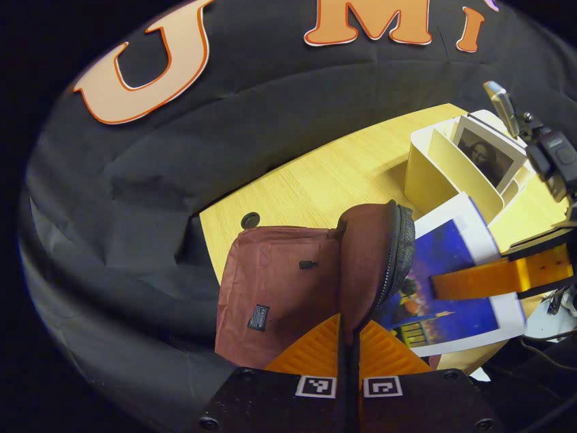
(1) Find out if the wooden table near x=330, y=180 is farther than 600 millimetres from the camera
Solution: no
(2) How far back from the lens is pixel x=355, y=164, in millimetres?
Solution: Maybe 275 millimetres.
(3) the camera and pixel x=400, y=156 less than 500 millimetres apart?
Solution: yes
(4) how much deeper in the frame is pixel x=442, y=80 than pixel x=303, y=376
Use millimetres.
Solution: Approximately 156 millimetres.
